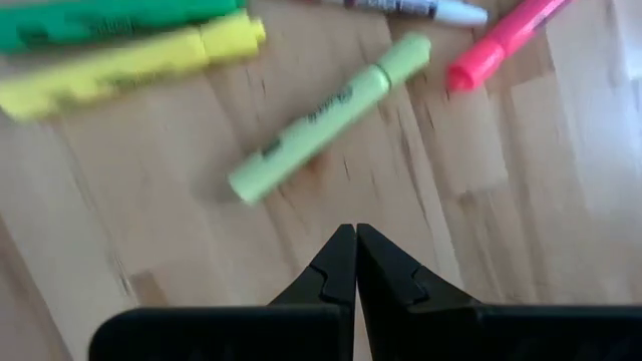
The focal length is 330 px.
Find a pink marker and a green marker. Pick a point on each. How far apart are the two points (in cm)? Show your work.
Pink marker: at (477, 63), depth ~ 17.0 cm
Green marker: at (273, 163), depth ~ 16.2 cm
Gap across the image ~ 11.9 cm
Depth gap = 17.0 - 16.2 = 0.8 cm
Total distance = sqrt(gap across the image**2 + depth gap**2) = sqrt(11.9**2 + 0.8**2) = 11.9 cm
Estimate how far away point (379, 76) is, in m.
0.166
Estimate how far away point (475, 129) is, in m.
0.188
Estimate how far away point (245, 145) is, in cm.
17.3
